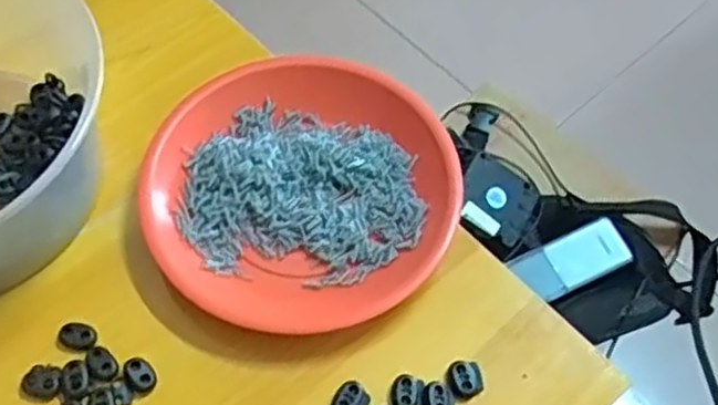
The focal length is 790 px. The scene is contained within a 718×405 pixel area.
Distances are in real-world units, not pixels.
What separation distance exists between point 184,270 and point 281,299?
60 millimetres

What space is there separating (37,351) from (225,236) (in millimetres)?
127

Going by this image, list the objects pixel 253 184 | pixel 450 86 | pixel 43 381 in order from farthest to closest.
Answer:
1. pixel 450 86
2. pixel 253 184
3. pixel 43 381

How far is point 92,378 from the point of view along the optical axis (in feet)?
1.464

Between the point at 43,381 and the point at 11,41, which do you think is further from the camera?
the point at 11,41

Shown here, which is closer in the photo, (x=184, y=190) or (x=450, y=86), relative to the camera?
(x=184, y=190)

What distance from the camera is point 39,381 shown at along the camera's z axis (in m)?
0.446

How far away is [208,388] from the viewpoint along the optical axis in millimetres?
450

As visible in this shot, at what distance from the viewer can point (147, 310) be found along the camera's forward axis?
0.472m

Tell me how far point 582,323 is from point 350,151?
14.94 inches

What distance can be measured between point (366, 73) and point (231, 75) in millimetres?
90

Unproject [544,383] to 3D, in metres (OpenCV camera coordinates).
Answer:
(0.109, 0.106, 0.460)

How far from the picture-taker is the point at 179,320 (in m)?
0.471

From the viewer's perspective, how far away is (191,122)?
0.518m

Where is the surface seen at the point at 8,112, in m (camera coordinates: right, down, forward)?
(-0.239, -0.061, 0.540)

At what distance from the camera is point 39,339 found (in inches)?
18.00

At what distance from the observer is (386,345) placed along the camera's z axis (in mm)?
460

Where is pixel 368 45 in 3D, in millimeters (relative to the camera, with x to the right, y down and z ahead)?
(17, -266, 1345)

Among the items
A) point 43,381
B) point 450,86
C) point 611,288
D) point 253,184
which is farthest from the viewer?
point 450,86

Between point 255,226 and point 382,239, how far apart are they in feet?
0.263

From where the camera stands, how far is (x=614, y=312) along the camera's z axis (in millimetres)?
770

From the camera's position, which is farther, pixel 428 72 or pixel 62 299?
pixel 428 72

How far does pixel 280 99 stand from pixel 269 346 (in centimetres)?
17.4
